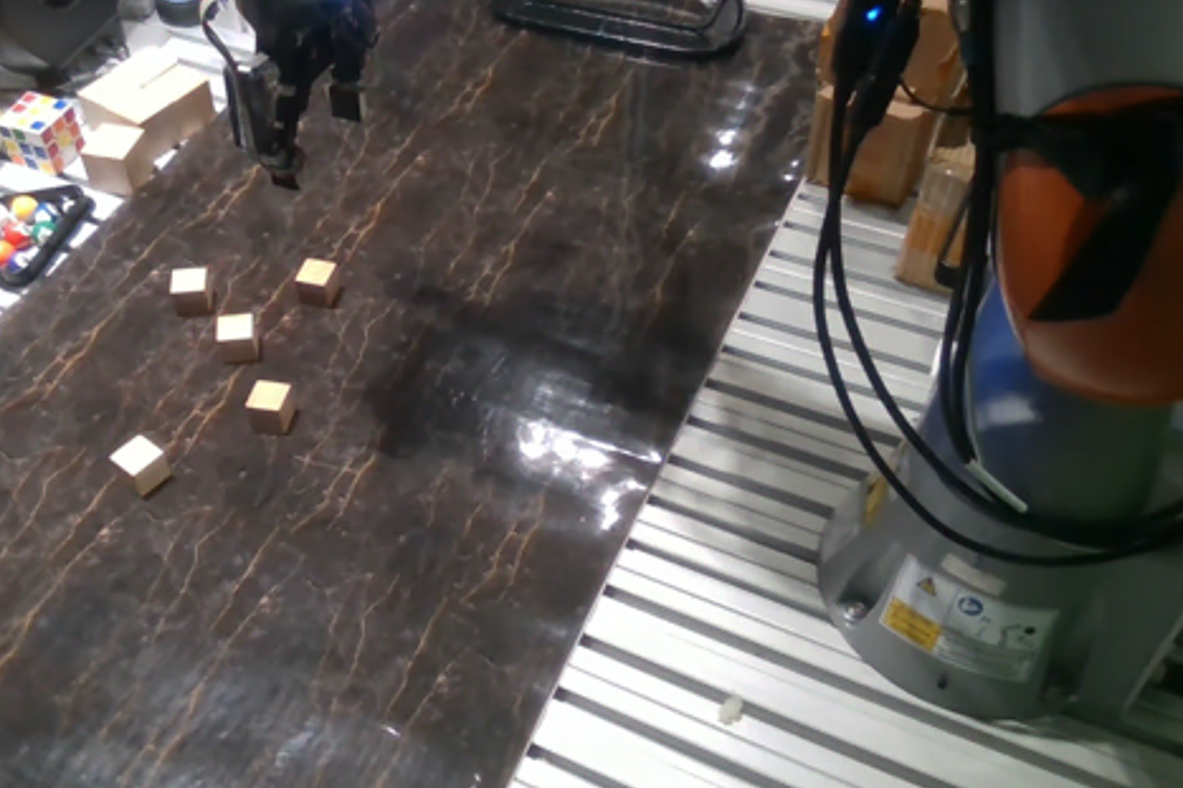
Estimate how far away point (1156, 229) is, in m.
0.463
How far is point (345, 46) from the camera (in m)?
0.795
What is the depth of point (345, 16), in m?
0.819
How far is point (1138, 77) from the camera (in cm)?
45.0
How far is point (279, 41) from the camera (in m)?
0.736
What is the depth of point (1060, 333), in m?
0.499
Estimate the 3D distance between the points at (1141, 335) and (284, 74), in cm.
51.4
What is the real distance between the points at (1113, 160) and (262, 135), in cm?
48.7
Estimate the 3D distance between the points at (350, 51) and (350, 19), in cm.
3.2
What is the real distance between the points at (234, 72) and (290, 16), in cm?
4.9
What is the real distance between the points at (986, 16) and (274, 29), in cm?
41.9
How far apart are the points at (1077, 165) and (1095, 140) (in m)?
0.012
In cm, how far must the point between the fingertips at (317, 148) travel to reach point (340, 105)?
4.4
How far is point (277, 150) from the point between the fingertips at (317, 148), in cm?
6.4
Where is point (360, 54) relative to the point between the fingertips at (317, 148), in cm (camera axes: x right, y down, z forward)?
3.2, -6.4, -1.2
